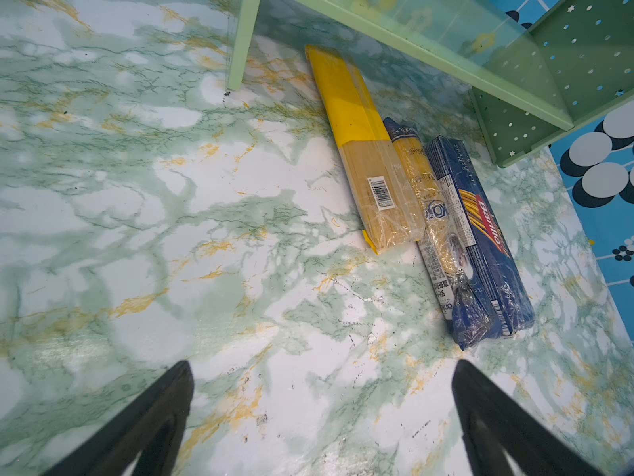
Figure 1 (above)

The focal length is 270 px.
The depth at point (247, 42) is 23 centimetres.
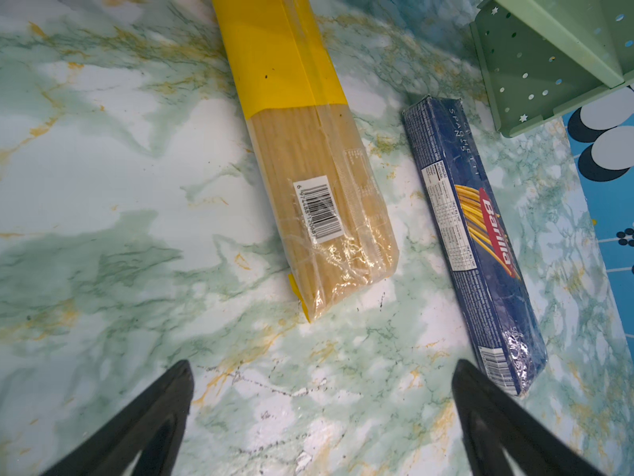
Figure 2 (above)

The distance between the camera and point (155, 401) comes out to 8 centimetres.
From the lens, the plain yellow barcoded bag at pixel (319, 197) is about 17 centimetres away.
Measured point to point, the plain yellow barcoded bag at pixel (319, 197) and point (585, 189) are 68 centimetres apart.
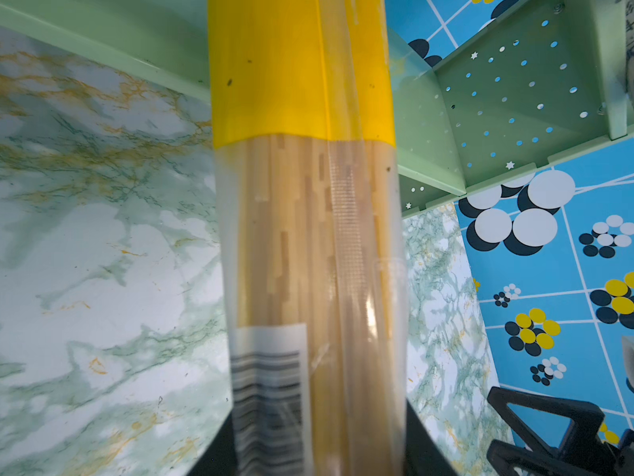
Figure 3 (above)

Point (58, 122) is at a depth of 19 centimetres.
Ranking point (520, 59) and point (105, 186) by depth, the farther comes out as point (520, 59).
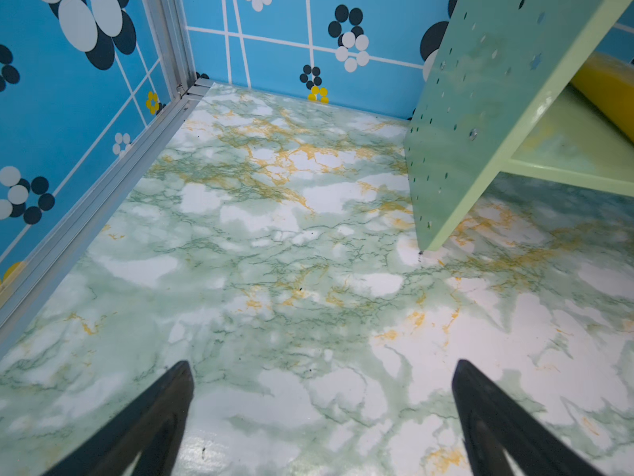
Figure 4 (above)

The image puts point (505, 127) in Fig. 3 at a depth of 33 centimetres.
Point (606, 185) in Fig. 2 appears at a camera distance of 51 centimetres.
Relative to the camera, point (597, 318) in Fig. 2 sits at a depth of 43 centimetres.
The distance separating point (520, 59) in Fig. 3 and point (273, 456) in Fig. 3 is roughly 45 centimetres.
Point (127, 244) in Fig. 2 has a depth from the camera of 14 centimetres.
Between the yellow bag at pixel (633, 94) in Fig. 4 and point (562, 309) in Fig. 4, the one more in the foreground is the yellow bag at pixel (633, 94) in Fig. 4.
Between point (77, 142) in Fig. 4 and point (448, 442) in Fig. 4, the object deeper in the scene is point (77, 142) in Fig. 4.
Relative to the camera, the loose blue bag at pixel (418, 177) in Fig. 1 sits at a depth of 34 centimetres.
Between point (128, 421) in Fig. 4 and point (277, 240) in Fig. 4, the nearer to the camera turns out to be point (128, 421) in Fig. 4.
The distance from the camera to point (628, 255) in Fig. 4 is 33 centimetres.
